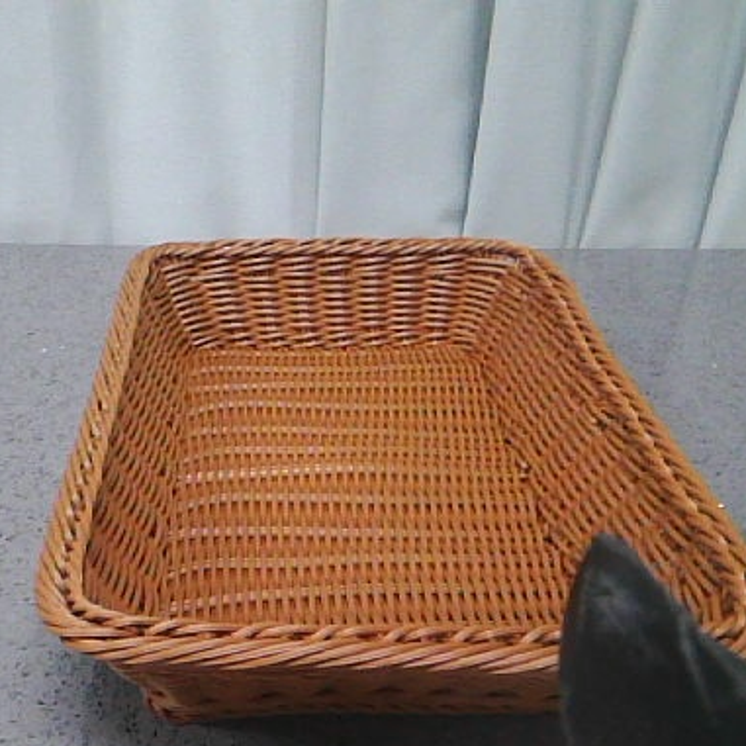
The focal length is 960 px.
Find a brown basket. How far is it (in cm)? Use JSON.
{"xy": [355, 455], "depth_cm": 48.4}
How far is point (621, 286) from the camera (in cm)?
70.0
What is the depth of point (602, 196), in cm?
74.1
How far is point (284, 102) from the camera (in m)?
0.694
